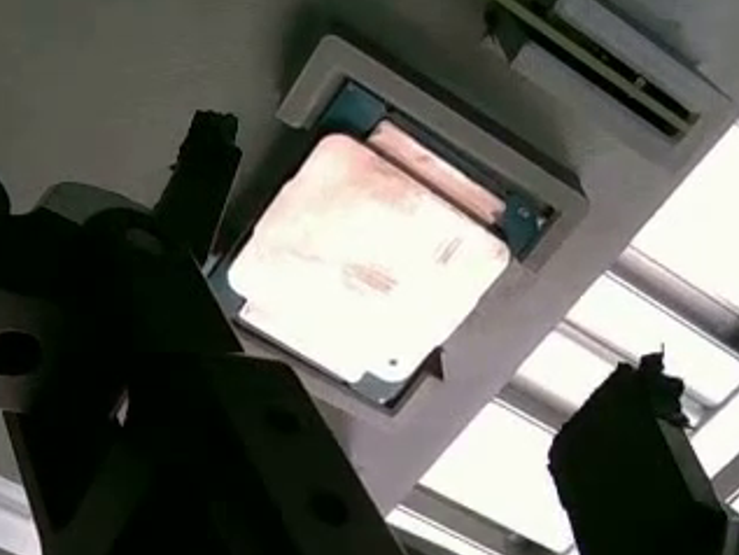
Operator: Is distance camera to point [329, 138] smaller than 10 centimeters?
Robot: no
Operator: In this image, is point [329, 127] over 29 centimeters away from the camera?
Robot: no
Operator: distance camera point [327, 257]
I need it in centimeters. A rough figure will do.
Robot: Close to 17 centimeters.
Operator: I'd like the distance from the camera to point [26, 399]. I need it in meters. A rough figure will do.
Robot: Looks like 0.10 meters.
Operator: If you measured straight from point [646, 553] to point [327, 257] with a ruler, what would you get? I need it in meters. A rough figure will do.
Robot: Somewhere around 0.08 meters.
